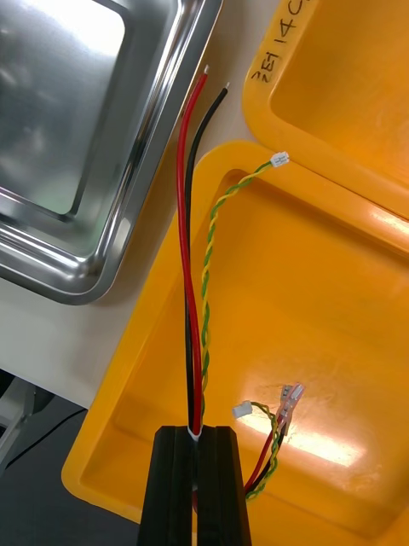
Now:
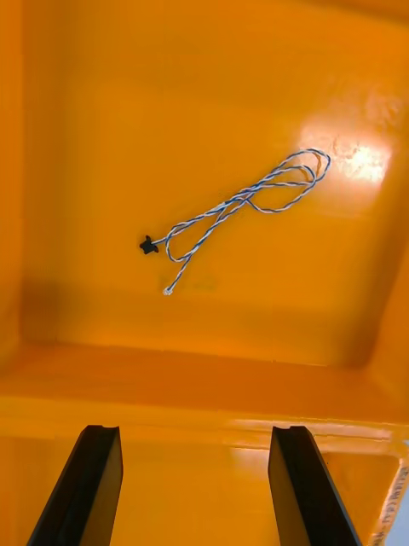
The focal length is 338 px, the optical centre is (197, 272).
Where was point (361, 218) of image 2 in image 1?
out of view
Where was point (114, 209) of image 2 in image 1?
out of view
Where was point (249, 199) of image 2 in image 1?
out of view
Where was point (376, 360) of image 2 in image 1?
out of view
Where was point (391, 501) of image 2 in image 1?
out of view
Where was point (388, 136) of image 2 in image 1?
out of view
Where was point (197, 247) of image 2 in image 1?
out of view
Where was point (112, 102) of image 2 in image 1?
out of view
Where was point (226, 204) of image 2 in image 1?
out of view
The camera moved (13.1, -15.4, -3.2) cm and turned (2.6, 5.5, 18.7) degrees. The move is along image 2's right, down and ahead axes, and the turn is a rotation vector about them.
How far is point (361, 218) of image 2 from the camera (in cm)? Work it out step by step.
In image 1: out of view, so can't triangulate
Depth by eye ≈ 26.4 cm
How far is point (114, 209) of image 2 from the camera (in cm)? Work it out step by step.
In image 1: out of view, so can't triangulate
Depth by eye ≈ 24.5 cm
